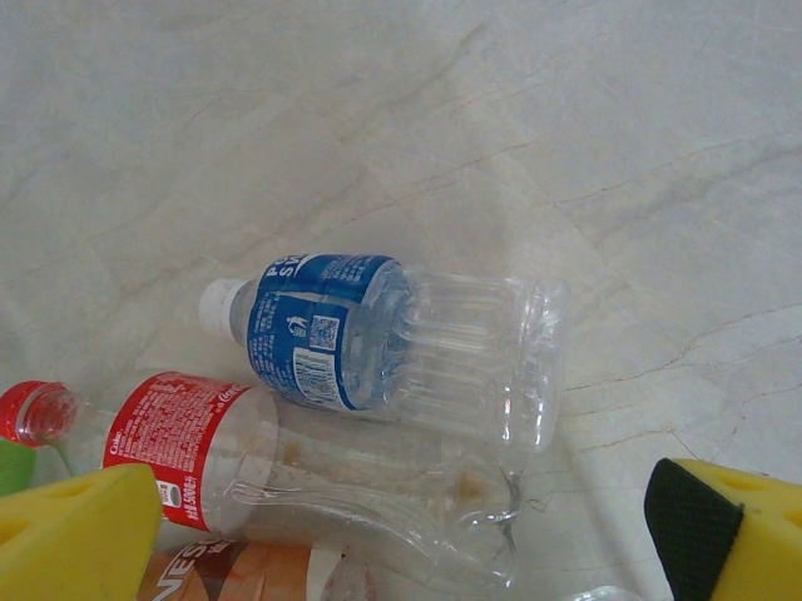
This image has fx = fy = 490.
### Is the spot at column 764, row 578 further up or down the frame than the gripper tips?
down

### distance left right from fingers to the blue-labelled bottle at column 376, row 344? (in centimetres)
left: 0.9 centimetres

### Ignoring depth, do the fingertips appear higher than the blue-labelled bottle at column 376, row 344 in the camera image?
no

